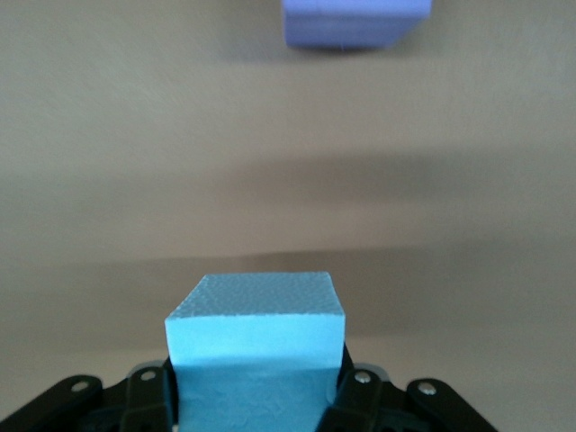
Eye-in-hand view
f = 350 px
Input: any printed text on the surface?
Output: No, the surface is plain with no text on it.
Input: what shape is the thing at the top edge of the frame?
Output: It looks like a rectangular block, partly cut off by the frame.
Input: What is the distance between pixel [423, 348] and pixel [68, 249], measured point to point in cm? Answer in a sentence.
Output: It's about 24.8 centimetres.
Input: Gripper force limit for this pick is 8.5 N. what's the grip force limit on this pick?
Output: The grip force limit is 8.5 N.
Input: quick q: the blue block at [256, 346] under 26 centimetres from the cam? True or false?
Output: true
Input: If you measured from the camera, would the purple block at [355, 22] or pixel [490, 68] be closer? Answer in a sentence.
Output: The purple block at [355, 22] is the nearer one.
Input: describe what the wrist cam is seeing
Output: A light blue block sits between black gripper fingers over a plain greyish-beige surface, with a purple-blue block at the top edge.
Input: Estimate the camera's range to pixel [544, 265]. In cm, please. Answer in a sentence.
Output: I'd say 23.2 centimetres.
